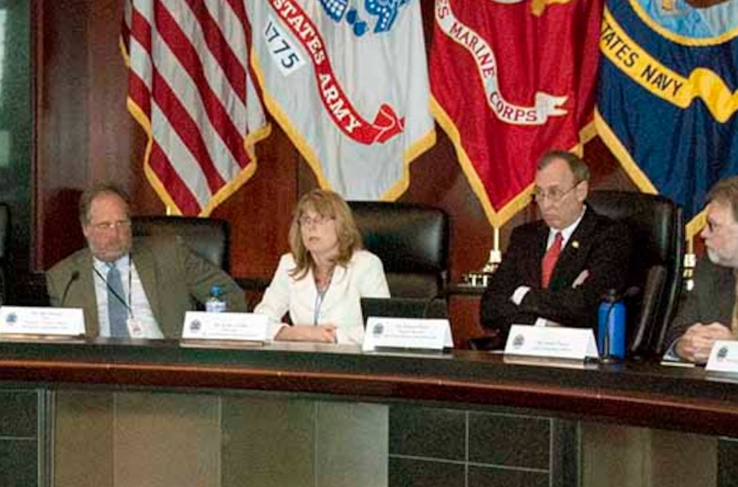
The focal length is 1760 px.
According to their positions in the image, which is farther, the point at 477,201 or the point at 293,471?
the point at 477,201

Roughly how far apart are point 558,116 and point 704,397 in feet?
8.46

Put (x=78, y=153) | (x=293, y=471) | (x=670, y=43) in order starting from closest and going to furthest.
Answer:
(x=293, y=471) < (x=670, y=43) < (x=78, y=153)

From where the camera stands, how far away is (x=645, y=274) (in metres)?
5.09

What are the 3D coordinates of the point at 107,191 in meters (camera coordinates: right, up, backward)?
(-0.81, 0.16, -5.46)

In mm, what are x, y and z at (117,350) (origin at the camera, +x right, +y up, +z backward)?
(-688, -292, -4811)

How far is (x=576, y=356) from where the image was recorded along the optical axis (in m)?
4.48

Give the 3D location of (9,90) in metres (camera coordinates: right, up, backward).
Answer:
(-1.48, 0.63, -7.24)

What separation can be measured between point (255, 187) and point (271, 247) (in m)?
0.27

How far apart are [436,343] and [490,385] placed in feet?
1.21

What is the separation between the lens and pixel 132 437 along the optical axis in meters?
4.90

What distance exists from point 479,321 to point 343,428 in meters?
1.94

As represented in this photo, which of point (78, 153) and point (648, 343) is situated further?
point (78, 153)

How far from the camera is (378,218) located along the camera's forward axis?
5618 mm

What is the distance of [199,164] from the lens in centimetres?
706

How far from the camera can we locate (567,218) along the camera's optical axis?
5.18 metres

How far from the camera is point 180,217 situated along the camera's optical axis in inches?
224

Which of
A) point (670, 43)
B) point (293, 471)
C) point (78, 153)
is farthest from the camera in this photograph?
point (78, 153)

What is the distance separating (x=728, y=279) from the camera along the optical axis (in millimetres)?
4770

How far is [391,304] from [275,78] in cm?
213

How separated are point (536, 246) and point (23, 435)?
159 cm

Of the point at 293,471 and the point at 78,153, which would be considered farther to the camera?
the point at 78,153

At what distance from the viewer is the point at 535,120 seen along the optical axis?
21.4ft
